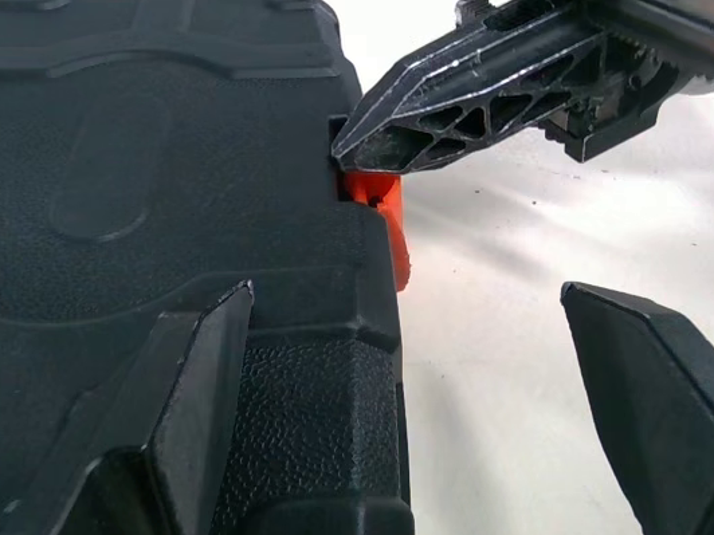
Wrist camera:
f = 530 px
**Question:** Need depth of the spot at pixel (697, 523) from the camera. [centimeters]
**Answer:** about 6.5 cm

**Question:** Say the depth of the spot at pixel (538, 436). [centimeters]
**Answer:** about 15.1 cm

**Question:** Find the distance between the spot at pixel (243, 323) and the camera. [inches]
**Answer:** about 3.9 in

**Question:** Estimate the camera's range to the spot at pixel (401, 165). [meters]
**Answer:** about 0.138 m

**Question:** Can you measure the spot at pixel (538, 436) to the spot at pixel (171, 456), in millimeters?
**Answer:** about 119 mm

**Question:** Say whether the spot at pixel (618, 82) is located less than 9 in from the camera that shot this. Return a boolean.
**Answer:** true

